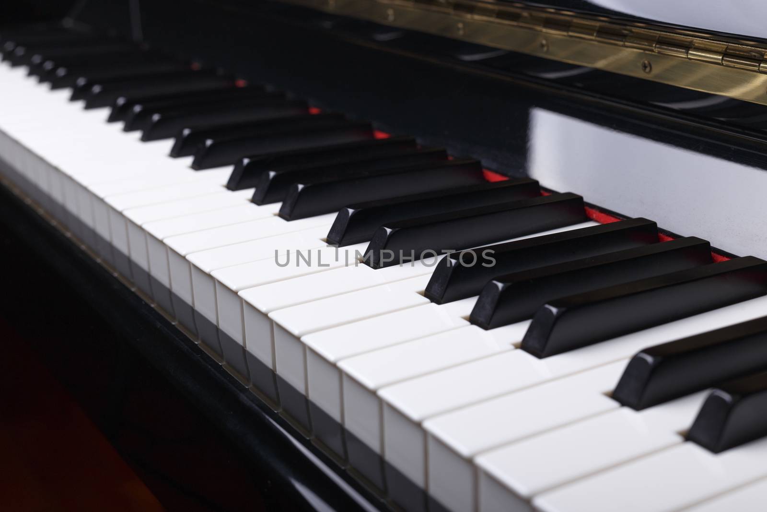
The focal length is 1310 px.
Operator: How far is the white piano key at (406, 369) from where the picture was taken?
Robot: The white piano key at (406, 369) lies at roughly 37 centimeters from the camera.
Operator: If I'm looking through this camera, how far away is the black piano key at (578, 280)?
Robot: The z-distance from the camera to the black piano key at (578, 280) is 42 centimeters.
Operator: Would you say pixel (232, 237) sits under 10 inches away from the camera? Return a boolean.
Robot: false
